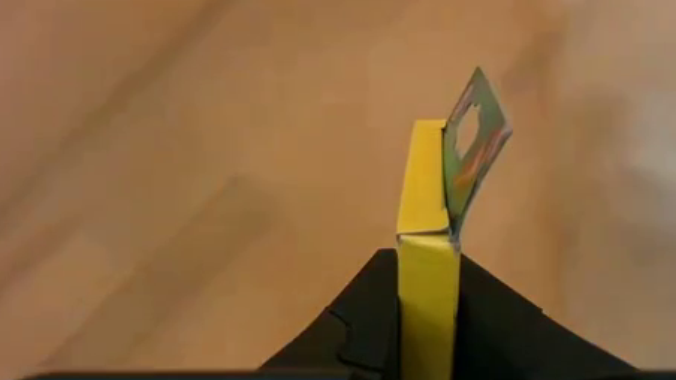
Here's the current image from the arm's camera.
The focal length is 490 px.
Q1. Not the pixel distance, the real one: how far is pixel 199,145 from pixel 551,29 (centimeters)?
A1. approx. 14.6 cm

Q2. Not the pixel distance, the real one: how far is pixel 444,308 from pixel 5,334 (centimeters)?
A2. approx. 16.9 cm

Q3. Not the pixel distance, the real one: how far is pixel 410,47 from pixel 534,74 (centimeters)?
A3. approx. 5.4 cm

